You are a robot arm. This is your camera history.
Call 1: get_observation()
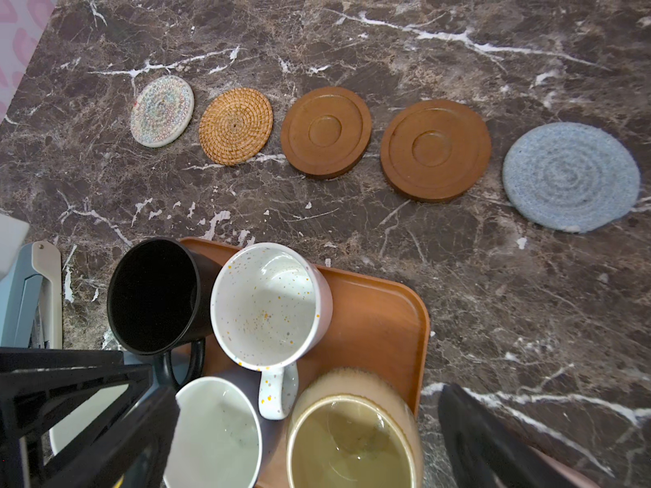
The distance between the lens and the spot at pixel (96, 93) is 42 cm.
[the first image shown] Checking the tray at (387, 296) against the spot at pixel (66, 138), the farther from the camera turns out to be the spot at pixel (66, 138).
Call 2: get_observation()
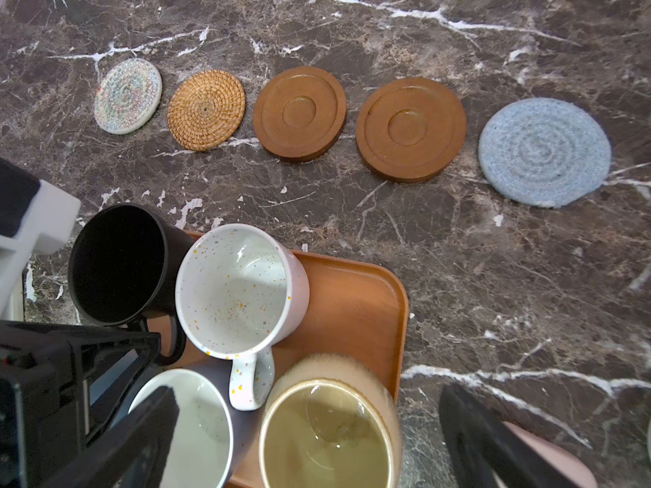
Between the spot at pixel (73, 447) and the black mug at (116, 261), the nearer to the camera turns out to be the spot at pixel (73, 447).
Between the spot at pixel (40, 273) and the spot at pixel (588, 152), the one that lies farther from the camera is the spot at pixel (40, 273).
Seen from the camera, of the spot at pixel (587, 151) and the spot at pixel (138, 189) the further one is the spot at pixel (138, 189).
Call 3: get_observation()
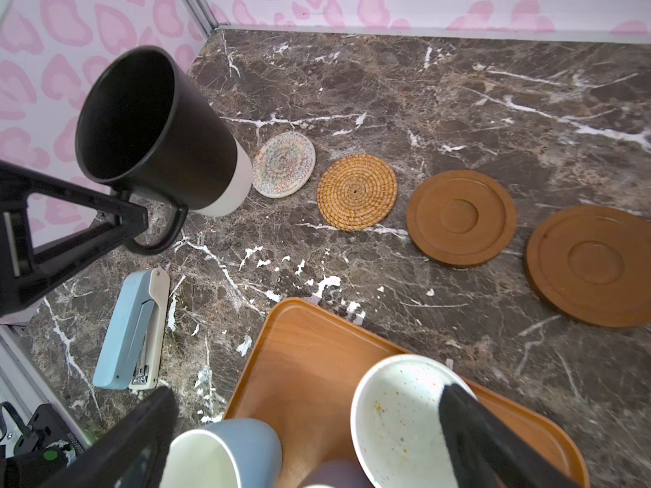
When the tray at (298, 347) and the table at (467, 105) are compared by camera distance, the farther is the table.
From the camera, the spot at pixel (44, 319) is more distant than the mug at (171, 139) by 29 cm.
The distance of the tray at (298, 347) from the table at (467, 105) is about 36 cm.
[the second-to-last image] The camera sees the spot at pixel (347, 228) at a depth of 29 cm.
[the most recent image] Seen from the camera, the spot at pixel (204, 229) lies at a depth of 42 cm.
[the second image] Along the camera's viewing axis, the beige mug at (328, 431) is 24 cm out.
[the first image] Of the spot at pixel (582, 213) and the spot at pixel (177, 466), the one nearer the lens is the spot at pixel (177, 466).
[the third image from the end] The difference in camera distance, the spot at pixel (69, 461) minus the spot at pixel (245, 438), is -12 cm.
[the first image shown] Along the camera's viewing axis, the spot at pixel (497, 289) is 27 cm out.
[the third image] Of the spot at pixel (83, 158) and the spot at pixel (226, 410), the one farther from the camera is the spot at pixel (226, 410).
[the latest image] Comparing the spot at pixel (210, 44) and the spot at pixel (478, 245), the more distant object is the spot at pixel (210, 44).
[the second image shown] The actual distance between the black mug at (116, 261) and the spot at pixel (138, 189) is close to 13 cm.
